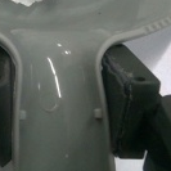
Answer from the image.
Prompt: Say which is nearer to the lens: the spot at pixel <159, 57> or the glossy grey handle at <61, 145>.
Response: The glossy grey handle at <61, 145>, I think.

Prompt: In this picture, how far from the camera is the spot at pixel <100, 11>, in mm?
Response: About 118mm.

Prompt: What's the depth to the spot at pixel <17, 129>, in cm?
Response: I'd say 8.3cm.

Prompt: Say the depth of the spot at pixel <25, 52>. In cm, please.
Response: Looks like 9.6cm.

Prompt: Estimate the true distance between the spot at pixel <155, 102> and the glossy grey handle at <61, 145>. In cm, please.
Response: Best guess: 3.0cm.

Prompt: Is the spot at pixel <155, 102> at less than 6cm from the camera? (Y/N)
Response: N

